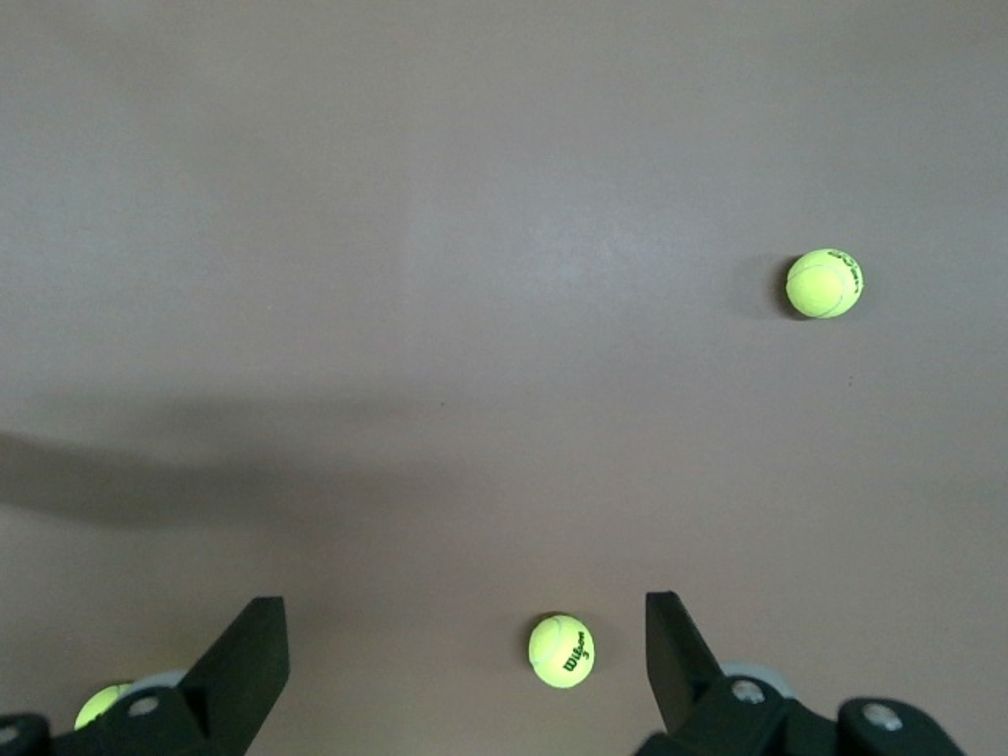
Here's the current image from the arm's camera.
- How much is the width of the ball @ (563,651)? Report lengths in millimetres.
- 67 mm.
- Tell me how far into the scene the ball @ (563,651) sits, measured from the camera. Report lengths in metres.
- 0.603 m.
